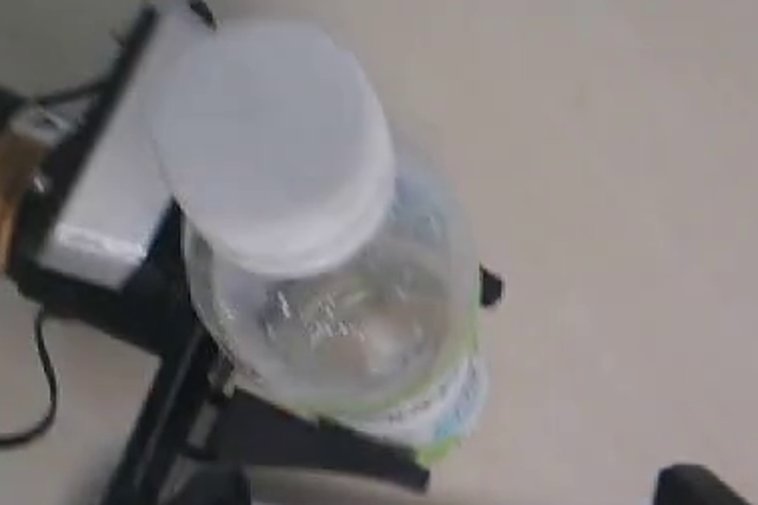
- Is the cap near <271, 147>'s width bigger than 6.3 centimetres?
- No.
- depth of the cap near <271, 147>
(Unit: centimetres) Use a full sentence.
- The cap near <271, 147> has a depth from the camera of 16.2 centimetres.
